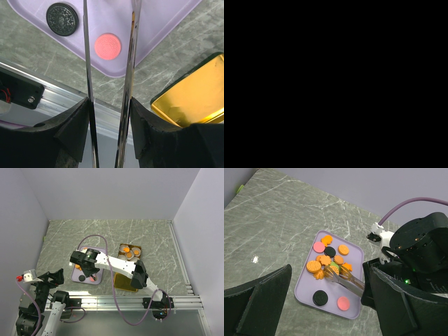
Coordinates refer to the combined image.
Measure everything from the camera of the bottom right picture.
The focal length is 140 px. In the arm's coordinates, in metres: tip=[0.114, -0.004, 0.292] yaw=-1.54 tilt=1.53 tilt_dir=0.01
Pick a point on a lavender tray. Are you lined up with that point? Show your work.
Lavender tray: pixel (303, 290)
Spot straight below the gripper: (285, 318)
Gap right in the picture: about 0.033 m
Gap up in the picture: about 0.078 m
Picture right, in the arm's axes = (cos(yaw), sin(yaw)) = (cos(-1.54), sin(-1.54)) = (0.031, -1.000)
Picture up, in the arm's axes = (-sin(yaw), cos(yaw)) = (1.000, 0.031)
Move = gap right * picture right + gap up * picture up = 0.033 * (0.031, -1.000) + 0.078 * (1.000, 0.031) = (0.079, -0.031) m
New position = tip + move = (0.114, -0.004) + (0.079, -0.031) = (0.193, -0.035) m
Length of the move = sqrt(0.079^2 + (-0.031)^2) = 0.085 m
Lined up (within 0.02 m)? 0.085 >= 0.02, so no
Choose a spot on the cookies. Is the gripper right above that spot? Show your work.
Cookies: pixel (325, 261)
Spot straight below the gripper: (285, 318)
Gap right in the picture: about 0.089 m
Gap up in the picture: about 0.188 m
Picture right, in the arm's axes = (cos(yaw), sin(yaw)) = (cos(-1.54), sin(-1.54)) = (0.031, -1.000)
Picture up, in the arm's axes = (-sin(yaw), cos(yaw)) = (1.000, 0.031)
Move = gap right * picture right + gap up * picture up = 0.089 * (0.031, -1.000) + 0.188 * (1.000, 0.031) = (0.191, -0.083) m
New position = tip + move = (0.114, -0.004) + (0.191, -0.083) = (0.305, -0.087) m
Length of the move = sqrt(0.191^2 + (-0.083)^2) = 0.208 m
Lined up (within 0.02 m)? 0.208 >= 0.02, so no
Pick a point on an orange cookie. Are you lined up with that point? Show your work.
Orange cookie: pixel (334, 270)
Spot straight below the gripper: (285, 318)
Gap right in the picture: about 0.125 m
Gap up in the picture: about 0.162 m
Picture right, in the arm's axes = (cos(yaw), sin(yaw)) = (cos(-1.54), sin(-1.54)) = (0.031, -1.000)
Picture up, in the arm's axes = (-sin(yaw), cos(yaw)) = (1.000, 0.031)
Move = gap right * picture right + gap up * picture up = 0.125 * (0.031, -1.000) + 0.162 * (1.000, 0.031) = (0.166, -0.120) m
New position = tip + move = (0.114, -0.004) + (0.166, -0.120) = (0.280, -0.124) m
Length of the move = sqrt(0.166^2 + (-0.120)^2) = 0.205 m
Lined up (within 0.02 m)? 0.205 >= 0.02, so no
